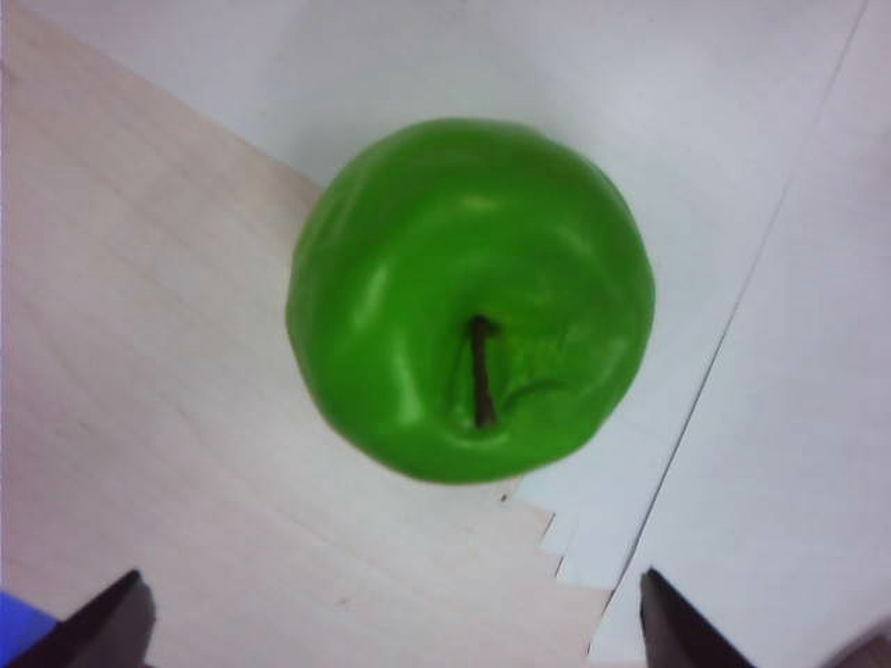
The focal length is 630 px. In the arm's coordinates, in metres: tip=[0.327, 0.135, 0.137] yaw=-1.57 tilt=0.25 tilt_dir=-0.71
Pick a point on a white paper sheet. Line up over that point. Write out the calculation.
White paper sheet: at (780, 419)
Where the gripper would land: (383, 449)
Error right in the picture ≈ 0.144 m
Error up in the picture ≈ -0.040 m, after correcting for the viewing angle (in raw pixels, the point is above the landing spot)
Picture right, in the arm's axes = (cos(yaw), sin(yaw)) = (cos(-1.57), sin(-1.57)) = (0.001, -1.000)
Picture up, in the arm's axes = (-sin(yaw), cos(yaw)) = (1.000, 0.001)
Move = error right × picture right + error up × picture up = 0.144 × (0.001, -1.000) + (-0.040) × (1.000, 0.001) = (-0.040, -0.144) m
Goal = tip + move = (0.327, 0.135) + (-0.040, -0.144) = (0.287, -0.009) m
Length of the move = √((-0.040)² + (-0.144)²) = 0.149 m
Lined up before the move (within 0.02 m)? 0.149 ≥ 0.02, so no
